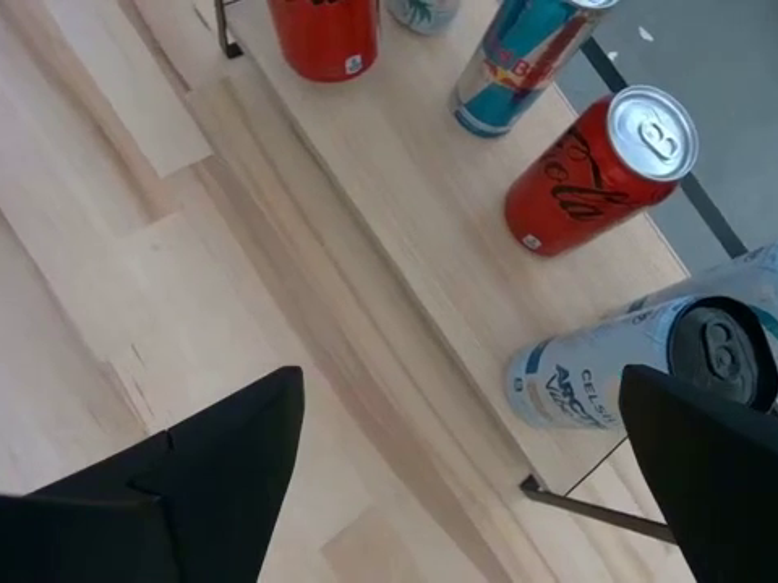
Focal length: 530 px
Input: Along the gripper's pointing direction, how far is the fingertip plane from the red can located at (608, 170)?
Output: around 17.9cm
Input: Before approaching the red can located at (608, 170), how far must I move horizontally and vertically to be lined up?
Output: right: 8.7cm; up: 2.1cm
Input: Exercise: find the lateral displacement from the fingertips to the blue can located at (540, 29).
Output: right: 5.5cm
Input: Vertical misalignment, gripper frame, to the blue can located at (540, 29): how much and which way?
Output: up: 9.1cm
Input: Distance, please: fingertips to the white can located at (694, 337).
Output: around 14.7cm
Input: How far ahead of your fingertips is the blue can located at (540, 29), counting only the way the gripper faces?
Output: around 22.0cm
